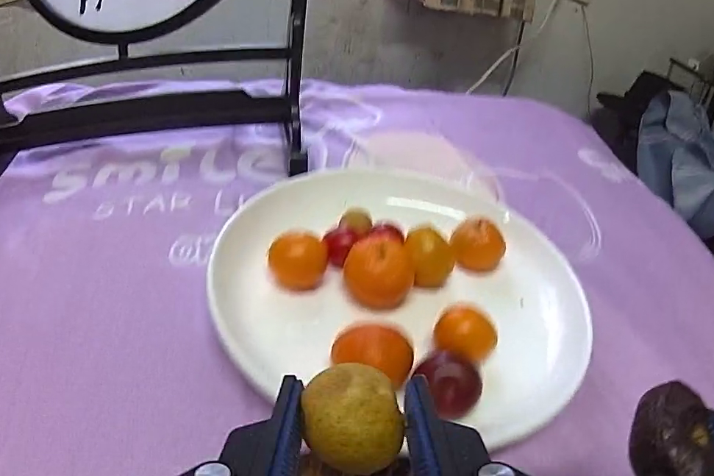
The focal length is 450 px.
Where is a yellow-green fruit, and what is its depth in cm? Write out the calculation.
Position in the image: (352, 413)
Edge pixels: (352, 363), (352, 474)
Apparent size = 474 - 363 = 111 px
Physical size ≈ 2.8 cm
Distance = focal length · physical size / apparent size = 450 · 2.8 / 111 = 11.4 cm
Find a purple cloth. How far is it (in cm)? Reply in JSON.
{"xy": [13, 357], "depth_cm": 23.0}
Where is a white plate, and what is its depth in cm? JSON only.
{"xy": [275, 334], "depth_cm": 27.1}
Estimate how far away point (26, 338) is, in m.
0.242
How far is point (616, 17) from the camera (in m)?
1.002
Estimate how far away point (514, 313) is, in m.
0.312
